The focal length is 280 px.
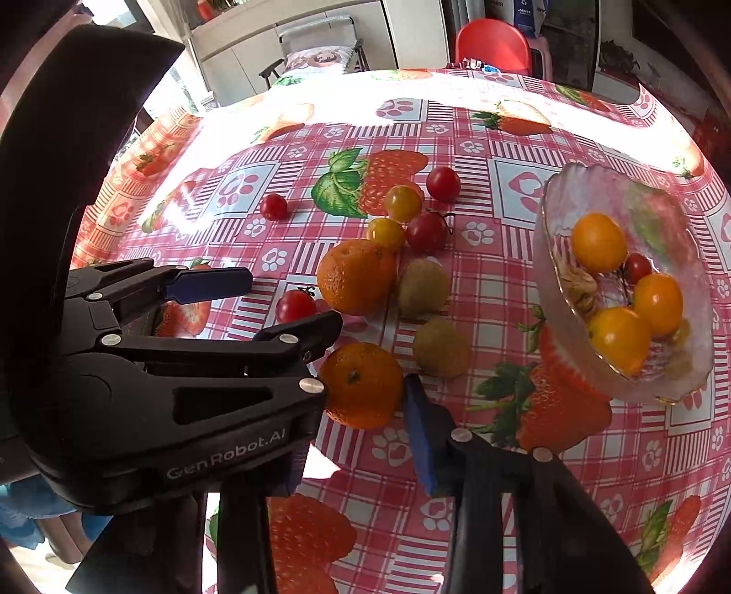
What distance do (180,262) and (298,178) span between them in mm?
125

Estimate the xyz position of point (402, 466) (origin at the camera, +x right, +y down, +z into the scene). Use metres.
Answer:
(0.020, 0.070, 0.113)

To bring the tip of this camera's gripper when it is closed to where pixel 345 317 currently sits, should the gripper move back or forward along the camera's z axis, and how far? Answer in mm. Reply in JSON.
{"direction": "forward", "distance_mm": 21}

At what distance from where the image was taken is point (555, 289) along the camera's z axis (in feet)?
0.287

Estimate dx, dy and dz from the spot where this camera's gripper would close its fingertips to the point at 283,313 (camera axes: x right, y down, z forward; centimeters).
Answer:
(-3.9, -3.6, 1.2)

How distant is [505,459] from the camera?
0.068m

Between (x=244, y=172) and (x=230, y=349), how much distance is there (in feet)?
0.739

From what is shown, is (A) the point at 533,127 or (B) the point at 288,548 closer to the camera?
(B) the point at 288,548

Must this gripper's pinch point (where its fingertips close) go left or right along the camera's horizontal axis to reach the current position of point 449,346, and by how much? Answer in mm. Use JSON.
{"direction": "right", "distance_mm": 37}

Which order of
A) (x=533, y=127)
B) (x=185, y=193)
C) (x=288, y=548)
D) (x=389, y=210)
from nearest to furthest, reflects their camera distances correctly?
(x=288, y=548) → (x=389, y=210) → (x=533, y=127) → (x=185, y=193)

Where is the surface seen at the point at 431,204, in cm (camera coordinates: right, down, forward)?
(4.7, -6.9, 16.7)

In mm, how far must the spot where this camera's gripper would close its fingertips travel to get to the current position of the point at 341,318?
36

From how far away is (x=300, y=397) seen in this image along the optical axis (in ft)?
0.234

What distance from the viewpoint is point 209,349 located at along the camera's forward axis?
77 mm

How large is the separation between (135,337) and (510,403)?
0.495 ft

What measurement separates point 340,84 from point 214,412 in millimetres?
400

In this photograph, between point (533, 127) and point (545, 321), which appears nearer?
point (545, 321)

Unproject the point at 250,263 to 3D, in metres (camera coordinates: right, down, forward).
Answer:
(-0.075, -0.034, 0.184)

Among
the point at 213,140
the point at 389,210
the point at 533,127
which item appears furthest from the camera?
the point at 213,140

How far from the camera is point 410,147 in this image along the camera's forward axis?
198mm

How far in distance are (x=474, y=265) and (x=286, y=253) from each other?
0.117 m

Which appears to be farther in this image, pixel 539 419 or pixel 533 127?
pixel 533 127

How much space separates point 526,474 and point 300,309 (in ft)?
0.397

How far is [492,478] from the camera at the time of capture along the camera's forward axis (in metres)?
0.058

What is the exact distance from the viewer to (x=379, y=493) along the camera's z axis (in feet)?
0.360

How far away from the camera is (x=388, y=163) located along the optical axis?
0.634ft

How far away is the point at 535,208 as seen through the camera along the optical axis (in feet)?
0.491
